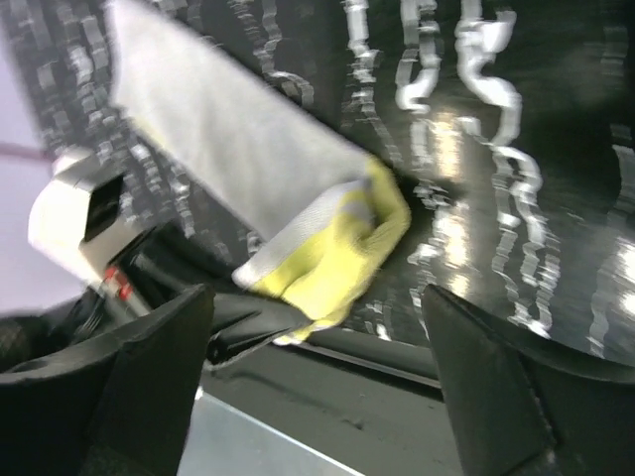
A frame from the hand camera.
pixel (585, 17) camera distance ... 0.172 metres
depth to pixel (541, 319) ... 0.228 metres
pixel (55, 219) depth ... 0.221 metres
direct distance pixel (197, 308)–pixel (55, 219) ... 0.149 metres
distance from camera to pixel (63, 77) ... 0.509 metres
pixel (197, 308) depth (from camera) ... 0.130 metres
